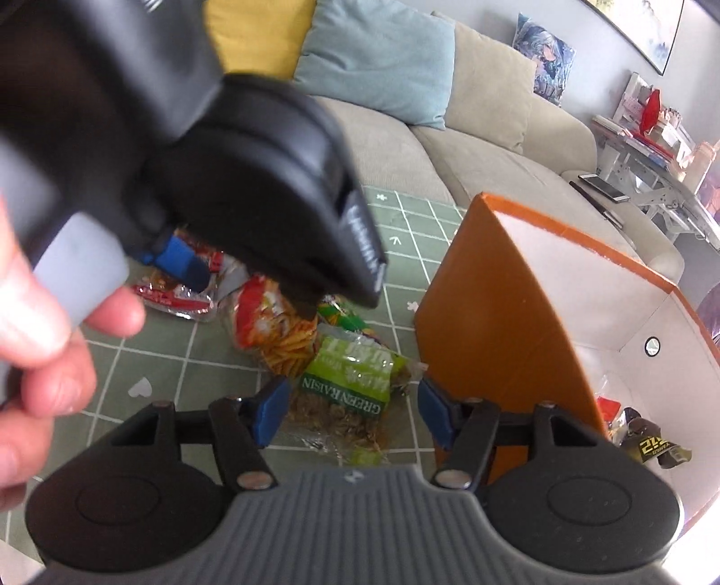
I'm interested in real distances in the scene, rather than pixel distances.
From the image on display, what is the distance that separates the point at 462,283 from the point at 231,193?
15.5 cm

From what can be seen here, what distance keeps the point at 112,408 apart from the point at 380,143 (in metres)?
0.590

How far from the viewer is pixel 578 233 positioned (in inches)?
8.19

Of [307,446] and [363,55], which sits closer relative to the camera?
[307,446]

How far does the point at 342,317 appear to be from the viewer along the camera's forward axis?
21.6 centimetres

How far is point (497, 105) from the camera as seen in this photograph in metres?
0.872

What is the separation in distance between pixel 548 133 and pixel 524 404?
53.09 inches

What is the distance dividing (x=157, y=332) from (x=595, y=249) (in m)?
0.327

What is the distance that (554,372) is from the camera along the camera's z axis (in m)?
0.108

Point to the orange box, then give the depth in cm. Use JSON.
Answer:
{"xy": [504, 315], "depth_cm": 14.7}

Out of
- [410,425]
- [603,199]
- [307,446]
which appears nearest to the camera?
[307,446]

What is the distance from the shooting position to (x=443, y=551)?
3.8 centimetres

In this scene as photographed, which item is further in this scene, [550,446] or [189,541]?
[550,446]

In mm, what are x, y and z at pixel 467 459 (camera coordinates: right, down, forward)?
(23, 33, 62)

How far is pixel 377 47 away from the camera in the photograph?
27.65 inches

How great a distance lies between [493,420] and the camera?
3.08 inches

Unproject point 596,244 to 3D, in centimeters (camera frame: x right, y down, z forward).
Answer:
(19.1, -4.6, 21.4)

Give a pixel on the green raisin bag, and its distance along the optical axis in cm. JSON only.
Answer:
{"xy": [347, 392], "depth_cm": 15.9}

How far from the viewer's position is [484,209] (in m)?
0.179
